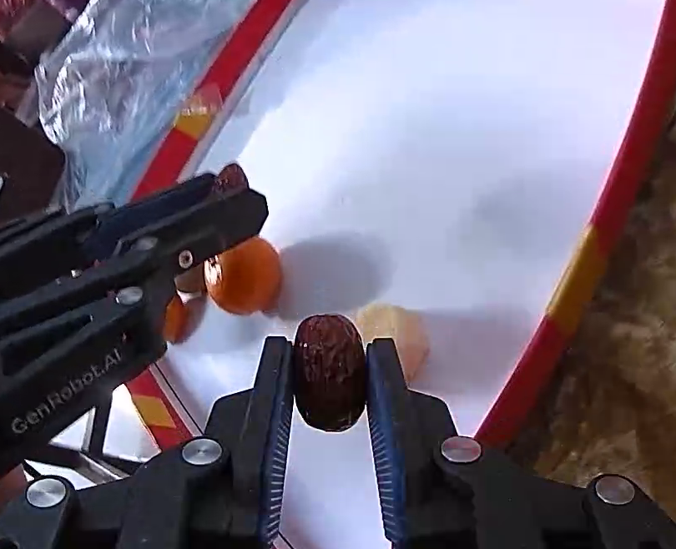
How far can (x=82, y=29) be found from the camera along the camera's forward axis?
432 mm

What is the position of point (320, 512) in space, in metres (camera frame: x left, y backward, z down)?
(0.006, -0.174, 0.088)

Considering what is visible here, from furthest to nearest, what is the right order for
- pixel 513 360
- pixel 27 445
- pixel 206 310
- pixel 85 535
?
pixel 206 310
pixel 513 360
pixel 27 445
pixel 85 535

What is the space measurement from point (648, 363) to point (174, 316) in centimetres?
21.4

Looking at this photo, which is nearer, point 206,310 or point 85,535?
point 85,535

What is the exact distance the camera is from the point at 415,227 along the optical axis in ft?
0.622

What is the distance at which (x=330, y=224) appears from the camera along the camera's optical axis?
8.56 inches

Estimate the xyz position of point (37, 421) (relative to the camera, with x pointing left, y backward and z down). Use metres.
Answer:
(0.067, -0.099, 0.035)

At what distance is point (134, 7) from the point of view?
0.370 m

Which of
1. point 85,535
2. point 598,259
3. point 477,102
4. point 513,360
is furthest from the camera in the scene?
point 477,102

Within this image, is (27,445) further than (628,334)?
No

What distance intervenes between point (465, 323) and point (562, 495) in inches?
3.66

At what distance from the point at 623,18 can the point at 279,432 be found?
0.598 ft

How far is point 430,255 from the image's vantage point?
0.181 metres

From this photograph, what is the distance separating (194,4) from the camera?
0.357 m

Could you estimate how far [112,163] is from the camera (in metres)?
0.390

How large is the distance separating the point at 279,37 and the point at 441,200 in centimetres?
19.1

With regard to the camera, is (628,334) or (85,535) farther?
(628,334)

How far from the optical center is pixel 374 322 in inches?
6.54

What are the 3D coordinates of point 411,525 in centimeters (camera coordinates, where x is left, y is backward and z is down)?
(-1.1, -6.9, 3.7)

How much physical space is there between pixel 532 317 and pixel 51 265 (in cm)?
16.5

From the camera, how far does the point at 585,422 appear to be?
13.7 cm

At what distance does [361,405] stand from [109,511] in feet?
0.208
